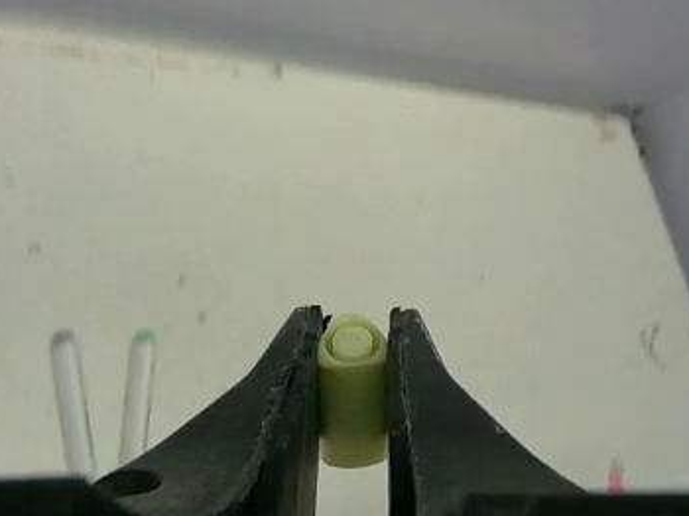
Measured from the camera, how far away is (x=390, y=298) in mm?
591

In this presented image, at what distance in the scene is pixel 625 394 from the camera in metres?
0.68

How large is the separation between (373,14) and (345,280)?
8.73 inches

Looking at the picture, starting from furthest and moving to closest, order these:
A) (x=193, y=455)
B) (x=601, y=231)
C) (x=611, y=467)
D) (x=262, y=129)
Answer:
1. (x=601, y=231)
2. (x=611, y=467)
3. (x=262, y=129)
4. (x=193, y=455)

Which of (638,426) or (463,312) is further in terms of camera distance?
(638,426)

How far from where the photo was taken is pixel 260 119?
23.37 inches

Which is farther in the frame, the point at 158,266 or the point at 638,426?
the point at 638,426

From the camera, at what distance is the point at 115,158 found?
52.1 centimetres

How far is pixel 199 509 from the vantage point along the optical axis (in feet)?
0.21

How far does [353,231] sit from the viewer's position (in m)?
0.60

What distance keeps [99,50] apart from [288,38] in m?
0.15

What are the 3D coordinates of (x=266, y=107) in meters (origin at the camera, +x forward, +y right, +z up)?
(0.600, -0.060, 0.118)

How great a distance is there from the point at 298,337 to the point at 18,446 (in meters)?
0.36

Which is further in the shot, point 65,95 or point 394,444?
point 65,95

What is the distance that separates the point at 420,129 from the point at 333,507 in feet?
1.08

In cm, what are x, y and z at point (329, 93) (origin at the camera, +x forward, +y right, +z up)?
(63.9, -1.2, 13.8)

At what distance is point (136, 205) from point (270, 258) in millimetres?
98

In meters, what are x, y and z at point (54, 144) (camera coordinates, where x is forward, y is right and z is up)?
(0.504, -0.185, 0.073)

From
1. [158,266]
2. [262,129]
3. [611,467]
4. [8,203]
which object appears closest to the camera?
[8,203]

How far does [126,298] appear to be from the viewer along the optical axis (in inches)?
19.29

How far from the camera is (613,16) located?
2.246 ft

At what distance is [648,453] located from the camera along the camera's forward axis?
66.9 cm

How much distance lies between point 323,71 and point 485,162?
0.17 m
